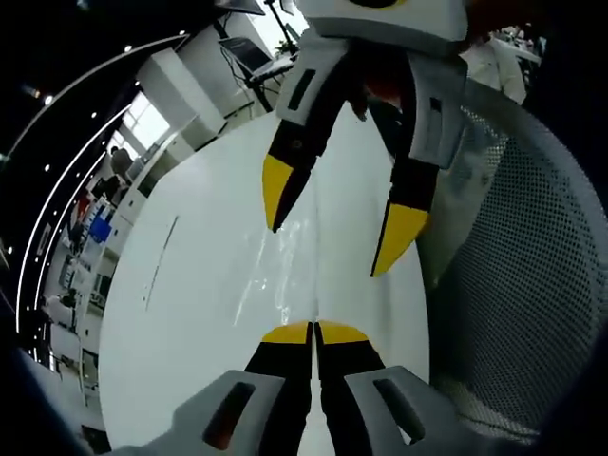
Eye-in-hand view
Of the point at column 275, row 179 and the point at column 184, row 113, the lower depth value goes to the point at column 275, row 179.
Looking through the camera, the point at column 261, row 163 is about 45.2 centimeters away.
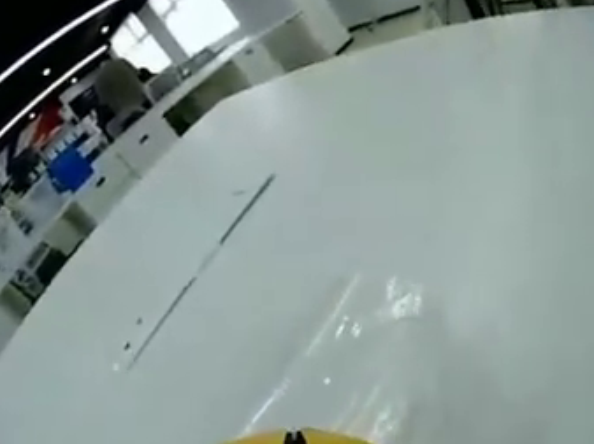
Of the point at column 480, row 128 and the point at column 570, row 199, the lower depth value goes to the point at column 570, row 199.
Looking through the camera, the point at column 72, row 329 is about 48.9 centimeters away.
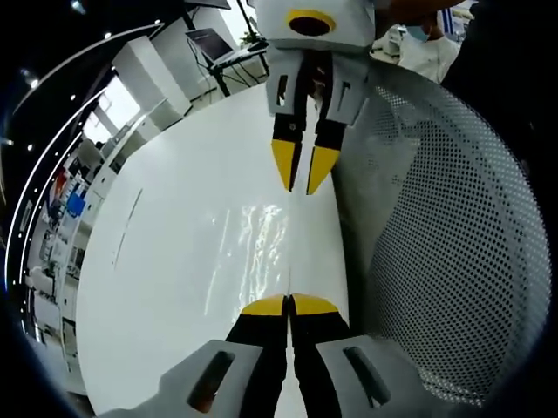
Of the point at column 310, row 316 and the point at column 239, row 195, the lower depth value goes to the point at column 310, row 316.
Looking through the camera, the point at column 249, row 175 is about 32.2 centimeters away.
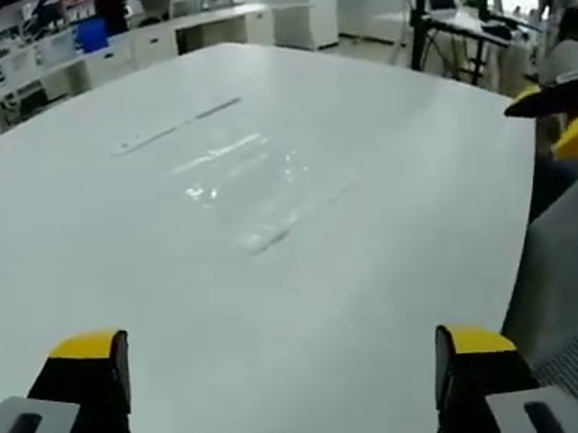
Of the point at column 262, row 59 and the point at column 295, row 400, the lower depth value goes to the point at column 295, row 400.
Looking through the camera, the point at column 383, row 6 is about 388.6 centimeters away.
